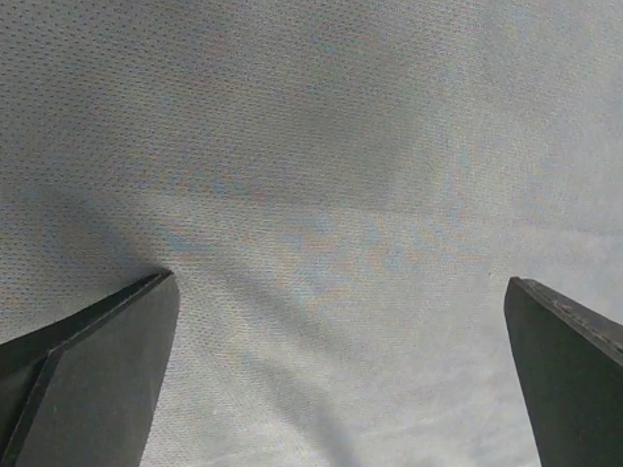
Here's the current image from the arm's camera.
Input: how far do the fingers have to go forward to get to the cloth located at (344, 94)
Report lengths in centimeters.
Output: 3.5cm
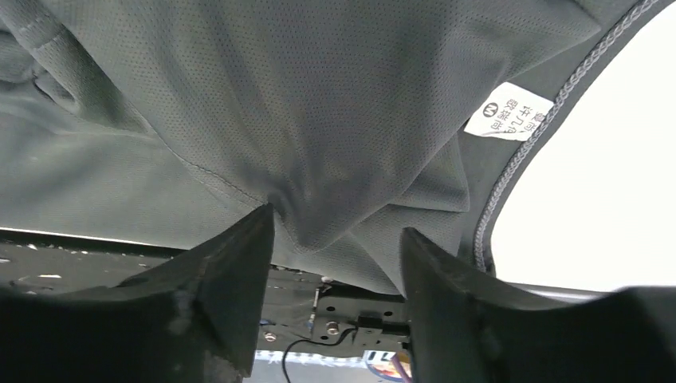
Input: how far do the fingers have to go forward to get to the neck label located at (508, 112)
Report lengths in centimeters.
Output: 4.1cm
